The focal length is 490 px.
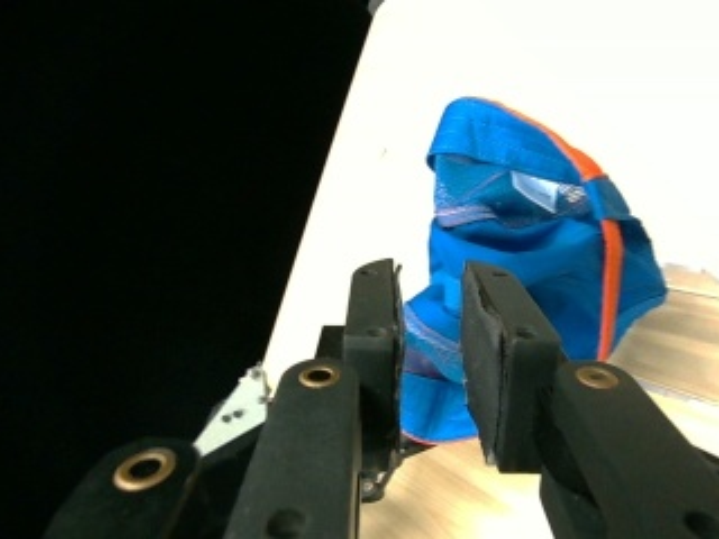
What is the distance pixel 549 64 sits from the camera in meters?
0.41

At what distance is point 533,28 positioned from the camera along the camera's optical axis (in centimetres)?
42.7

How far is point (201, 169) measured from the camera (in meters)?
1.10

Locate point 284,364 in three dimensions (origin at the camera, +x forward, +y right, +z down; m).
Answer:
(0.595, -0.090, 0.116)

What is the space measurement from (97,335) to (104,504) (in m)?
1.14

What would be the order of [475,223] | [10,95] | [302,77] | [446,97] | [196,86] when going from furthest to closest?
1. [302,77]
2. [196,86]
3. [10,95]
4. [446,97]
5. [475,223]

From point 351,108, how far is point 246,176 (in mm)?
608

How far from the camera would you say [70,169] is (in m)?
0.96

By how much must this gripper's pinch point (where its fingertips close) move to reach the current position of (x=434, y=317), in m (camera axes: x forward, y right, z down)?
(0.100, 0.018, 0.012)

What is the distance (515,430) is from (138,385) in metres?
1.20

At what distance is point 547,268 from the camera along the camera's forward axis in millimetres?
202

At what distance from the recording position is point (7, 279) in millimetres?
947

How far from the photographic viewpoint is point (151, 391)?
1.15 metres

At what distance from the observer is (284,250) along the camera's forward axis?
4.181 ft

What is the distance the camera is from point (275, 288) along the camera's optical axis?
128.5 centimetres

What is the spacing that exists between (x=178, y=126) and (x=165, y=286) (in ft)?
1.15

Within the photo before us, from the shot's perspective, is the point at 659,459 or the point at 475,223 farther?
the point at 475,223

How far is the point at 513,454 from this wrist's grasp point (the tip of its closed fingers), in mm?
40

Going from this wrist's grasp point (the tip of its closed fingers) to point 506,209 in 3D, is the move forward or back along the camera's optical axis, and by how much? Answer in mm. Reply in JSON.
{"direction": "forward", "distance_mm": 113}

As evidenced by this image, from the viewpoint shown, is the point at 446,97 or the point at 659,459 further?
the point at 446,97

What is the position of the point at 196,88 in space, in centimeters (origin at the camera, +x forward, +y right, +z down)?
(105.9, -34.7, -38.7)

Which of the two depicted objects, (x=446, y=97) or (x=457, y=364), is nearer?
(x=457, y=364)

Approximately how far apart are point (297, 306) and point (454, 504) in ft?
0.99

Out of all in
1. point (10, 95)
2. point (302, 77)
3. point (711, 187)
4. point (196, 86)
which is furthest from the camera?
point (302, 77)

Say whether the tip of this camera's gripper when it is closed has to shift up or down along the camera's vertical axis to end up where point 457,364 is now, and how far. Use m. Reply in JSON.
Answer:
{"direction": "down", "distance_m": 0.035}

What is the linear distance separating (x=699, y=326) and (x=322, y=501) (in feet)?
1.01

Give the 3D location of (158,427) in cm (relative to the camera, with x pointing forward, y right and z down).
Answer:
(118.2, -47.8, 37.8)
